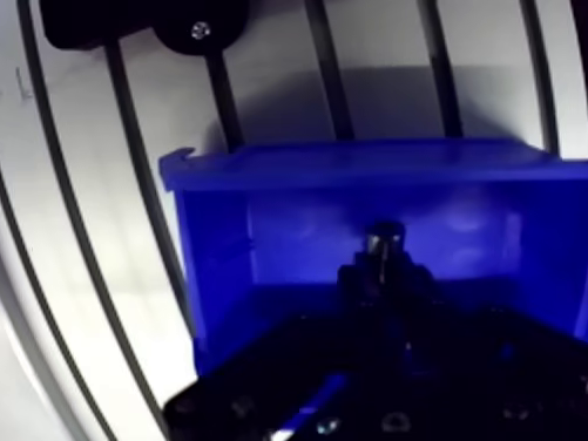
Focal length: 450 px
distance camera the spot at (486, 257)
(Unit: meters)
Answer:
0.211
distance camera the spot at (149, 214)
(Unit: meters)
Answer:
0.224
distance camera the spot at (498, 167)
(Unit: meters)
Answer:
0.132
